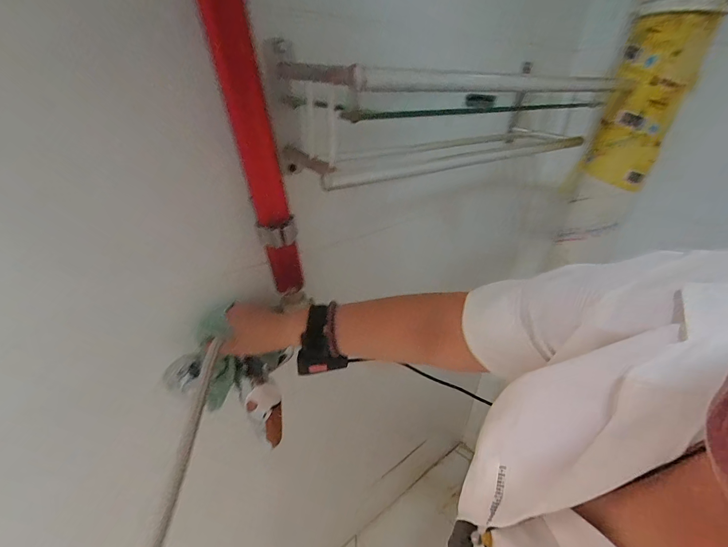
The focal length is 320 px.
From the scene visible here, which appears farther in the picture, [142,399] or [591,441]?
[142,399]

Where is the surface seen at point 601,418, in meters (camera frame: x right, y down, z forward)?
(0.160, 0.097, 0.219)

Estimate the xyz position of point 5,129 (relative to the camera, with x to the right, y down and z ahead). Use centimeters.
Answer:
(-31.8, -12.7, 28.8)

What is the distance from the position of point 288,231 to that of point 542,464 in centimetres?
34.5

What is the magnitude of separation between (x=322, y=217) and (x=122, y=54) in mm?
713

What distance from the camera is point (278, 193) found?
405 mm

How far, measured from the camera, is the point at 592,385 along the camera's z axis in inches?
9.14

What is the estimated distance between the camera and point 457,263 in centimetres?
104.2

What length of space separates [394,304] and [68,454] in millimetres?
463

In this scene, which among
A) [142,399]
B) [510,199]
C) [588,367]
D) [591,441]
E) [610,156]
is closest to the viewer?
[591,441]

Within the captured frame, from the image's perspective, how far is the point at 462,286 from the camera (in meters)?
1.104

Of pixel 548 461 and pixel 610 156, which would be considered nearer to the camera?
pixel 548 461

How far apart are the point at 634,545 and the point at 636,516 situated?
0.014 meters

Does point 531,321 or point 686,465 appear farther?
point 531,321

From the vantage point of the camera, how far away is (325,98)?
0.351m

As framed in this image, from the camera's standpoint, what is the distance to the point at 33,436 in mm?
393

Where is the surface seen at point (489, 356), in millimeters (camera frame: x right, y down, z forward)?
(131, 87, 341)

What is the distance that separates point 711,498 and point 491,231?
0.826 metres

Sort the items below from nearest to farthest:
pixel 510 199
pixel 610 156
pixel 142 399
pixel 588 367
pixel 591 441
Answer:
1. pixel 591 441
2. pixel 588 367
3. pixel 142 399
4. pixel 610 156
5. pixel 510 199

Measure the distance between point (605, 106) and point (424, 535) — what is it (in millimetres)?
1548

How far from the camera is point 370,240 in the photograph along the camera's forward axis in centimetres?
103.7

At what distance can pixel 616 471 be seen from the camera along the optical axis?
195mm

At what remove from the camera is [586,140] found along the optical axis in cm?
65.0
